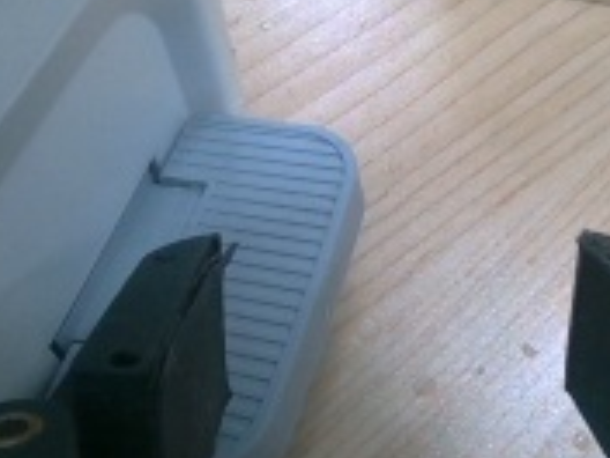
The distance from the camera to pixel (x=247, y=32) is 8.3 inches.
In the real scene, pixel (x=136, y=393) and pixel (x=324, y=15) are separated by 6.3 inches, point to point.
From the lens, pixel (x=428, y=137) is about 7.2 inches away.
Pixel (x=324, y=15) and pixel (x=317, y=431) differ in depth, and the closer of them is pixel (x=317, y=431).
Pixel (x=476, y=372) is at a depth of 5.9 inches.
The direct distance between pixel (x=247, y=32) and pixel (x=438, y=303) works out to 3.8 inches.
